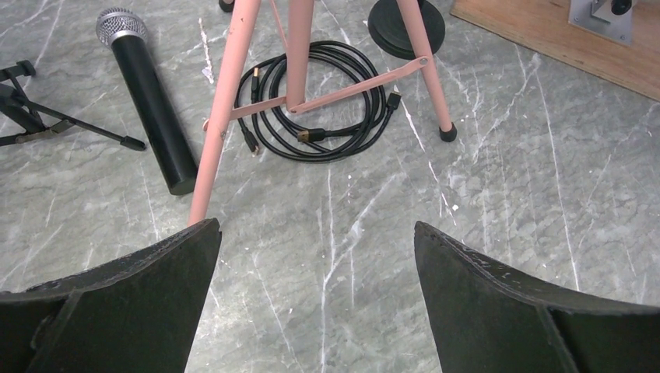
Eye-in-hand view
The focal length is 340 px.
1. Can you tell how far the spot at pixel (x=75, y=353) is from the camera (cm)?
I'd say 6.6 centimeters.
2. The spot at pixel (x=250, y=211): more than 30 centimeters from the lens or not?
yes
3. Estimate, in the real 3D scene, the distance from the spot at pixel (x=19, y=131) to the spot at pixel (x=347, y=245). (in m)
Best guess: 0.371 meters.
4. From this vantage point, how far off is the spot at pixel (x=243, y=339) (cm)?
About 31.5 centimeters.
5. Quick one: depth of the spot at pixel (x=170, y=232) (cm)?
Close to 33.9 centimeters.
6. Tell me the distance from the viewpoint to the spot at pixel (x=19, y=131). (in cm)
It's 35.4 centimeters away.
